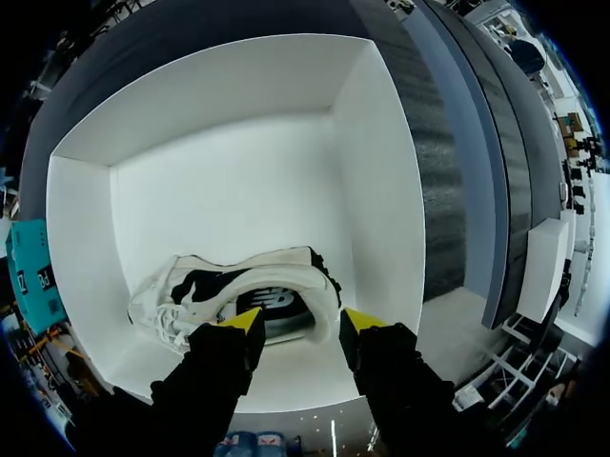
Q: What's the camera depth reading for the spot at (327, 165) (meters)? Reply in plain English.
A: Relative to the camera, the spot at (327, 165) sits at a depth of 0.245 metres.
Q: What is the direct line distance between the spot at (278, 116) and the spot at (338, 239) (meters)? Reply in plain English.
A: Between the spot at (278, 116) and the spot at (338, 239), the distance is 0.181 metres.
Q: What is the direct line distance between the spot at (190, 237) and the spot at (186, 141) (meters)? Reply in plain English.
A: Taking depth into account, the spot at (190, 237) and the spot at (186, 141) are 0.133 metres apart.
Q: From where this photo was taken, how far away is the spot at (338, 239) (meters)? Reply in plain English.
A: The spot at (338, 239) is at a depth of 0.255 metres.
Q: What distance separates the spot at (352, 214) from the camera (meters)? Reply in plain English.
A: The camera sees the spot at (352, 214) at a depth of 0.245 metres.
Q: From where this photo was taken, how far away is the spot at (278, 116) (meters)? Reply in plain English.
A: The spot at (278, 116) appears at a camera distance of 0.232 metres.
